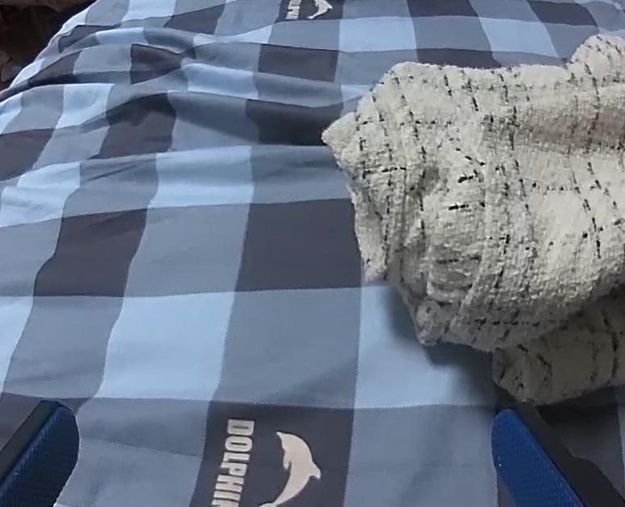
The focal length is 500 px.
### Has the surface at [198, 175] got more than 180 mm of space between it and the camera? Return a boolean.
True

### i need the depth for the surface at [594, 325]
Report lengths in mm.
It's about 223 mm away.

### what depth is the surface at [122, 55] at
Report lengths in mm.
Somewhere near 486 mm.

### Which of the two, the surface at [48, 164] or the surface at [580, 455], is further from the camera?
The surface at [48, 164], it's more distant.

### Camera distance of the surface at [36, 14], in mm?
1420 mm, roughly.

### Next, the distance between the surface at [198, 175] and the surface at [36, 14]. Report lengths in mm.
Roughly 1586 mm.

